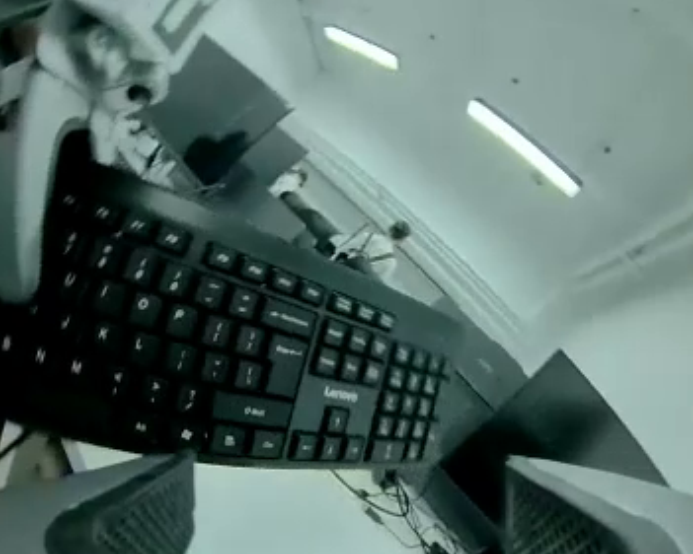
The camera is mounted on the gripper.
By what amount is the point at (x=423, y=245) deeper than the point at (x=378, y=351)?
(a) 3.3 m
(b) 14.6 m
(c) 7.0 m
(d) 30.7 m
a
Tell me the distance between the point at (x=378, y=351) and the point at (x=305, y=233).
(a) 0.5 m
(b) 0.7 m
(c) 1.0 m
b
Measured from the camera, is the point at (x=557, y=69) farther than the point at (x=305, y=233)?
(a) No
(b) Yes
b
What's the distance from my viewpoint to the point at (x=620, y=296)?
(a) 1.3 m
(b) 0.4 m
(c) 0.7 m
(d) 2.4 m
d
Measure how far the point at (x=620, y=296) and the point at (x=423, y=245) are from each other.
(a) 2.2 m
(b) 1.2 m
a
